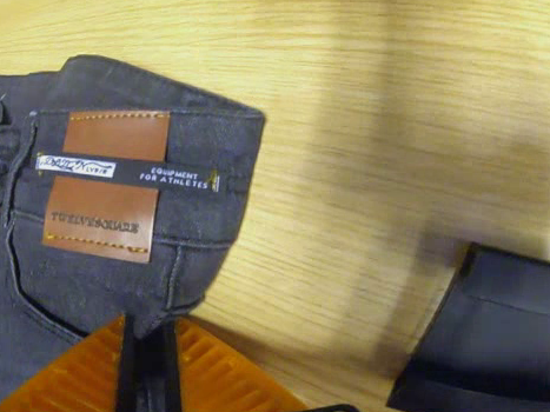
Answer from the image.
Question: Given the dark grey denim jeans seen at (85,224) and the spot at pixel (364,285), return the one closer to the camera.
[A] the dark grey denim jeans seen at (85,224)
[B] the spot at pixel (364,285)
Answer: [B]

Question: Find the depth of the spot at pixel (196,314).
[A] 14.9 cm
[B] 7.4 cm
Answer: [A]

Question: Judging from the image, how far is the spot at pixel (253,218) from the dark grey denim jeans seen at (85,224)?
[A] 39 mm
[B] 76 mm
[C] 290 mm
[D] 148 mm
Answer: [B]

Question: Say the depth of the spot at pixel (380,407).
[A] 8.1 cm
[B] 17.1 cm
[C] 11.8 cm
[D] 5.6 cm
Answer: [C]

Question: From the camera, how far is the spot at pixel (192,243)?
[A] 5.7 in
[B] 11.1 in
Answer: [A]

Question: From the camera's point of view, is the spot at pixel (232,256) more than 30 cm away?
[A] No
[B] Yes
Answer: [A]

